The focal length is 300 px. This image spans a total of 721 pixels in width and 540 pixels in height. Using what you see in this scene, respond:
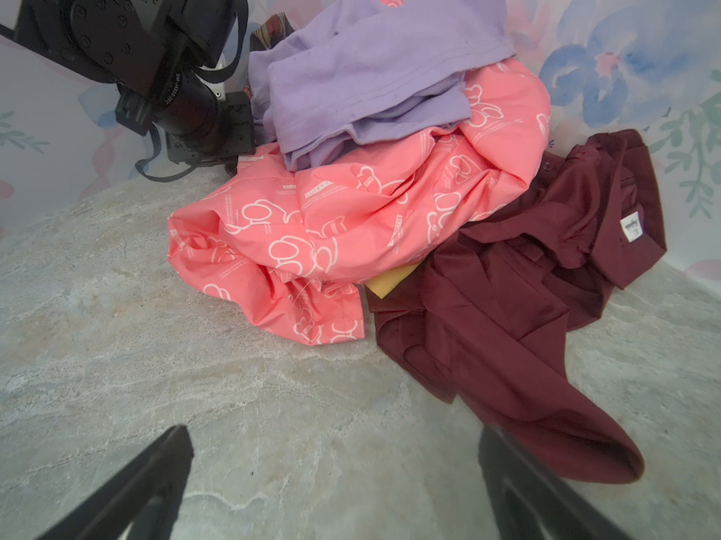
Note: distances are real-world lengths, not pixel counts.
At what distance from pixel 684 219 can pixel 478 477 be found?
370 millimetres

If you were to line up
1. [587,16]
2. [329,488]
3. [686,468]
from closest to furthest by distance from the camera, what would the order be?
[329,488] < [686,468] < [587,16]

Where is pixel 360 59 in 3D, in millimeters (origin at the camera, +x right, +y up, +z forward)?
(-1, 178, 274)

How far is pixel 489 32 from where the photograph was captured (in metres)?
0.339

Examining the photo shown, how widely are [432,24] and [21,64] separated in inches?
17.35

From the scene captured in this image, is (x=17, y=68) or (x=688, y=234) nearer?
(x=17, y=68)

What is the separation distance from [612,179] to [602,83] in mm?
118

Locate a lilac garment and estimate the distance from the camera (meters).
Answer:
(371,70), 0.279 meters

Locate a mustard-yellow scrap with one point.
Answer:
(389, 280)

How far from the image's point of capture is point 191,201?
0.385 m

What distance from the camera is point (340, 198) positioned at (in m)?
0.259

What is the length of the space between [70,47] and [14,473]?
11.63 inches

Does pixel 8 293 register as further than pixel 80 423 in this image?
Yes

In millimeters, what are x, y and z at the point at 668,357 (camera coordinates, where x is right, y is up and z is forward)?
(296, -79, 320)

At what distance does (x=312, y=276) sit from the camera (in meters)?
0.266

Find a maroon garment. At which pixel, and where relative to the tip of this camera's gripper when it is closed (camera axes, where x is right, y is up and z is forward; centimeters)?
(510, 304), offset (14.8, 2.0, 20.4)

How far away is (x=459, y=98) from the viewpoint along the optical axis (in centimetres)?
30.0

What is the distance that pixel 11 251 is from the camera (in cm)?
32.1

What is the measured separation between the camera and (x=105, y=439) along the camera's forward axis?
23.2 centimetres

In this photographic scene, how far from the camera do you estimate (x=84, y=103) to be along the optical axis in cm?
36.0
